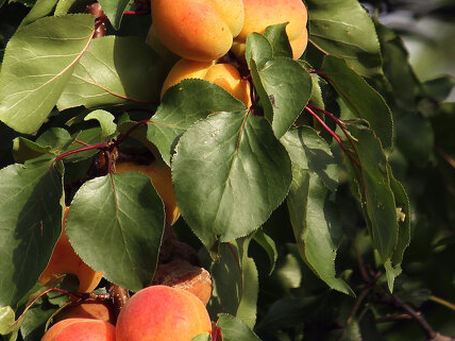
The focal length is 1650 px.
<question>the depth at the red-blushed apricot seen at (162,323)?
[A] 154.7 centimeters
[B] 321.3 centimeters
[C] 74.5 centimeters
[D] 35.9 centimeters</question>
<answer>[C] 74.5 centimeters</answer>
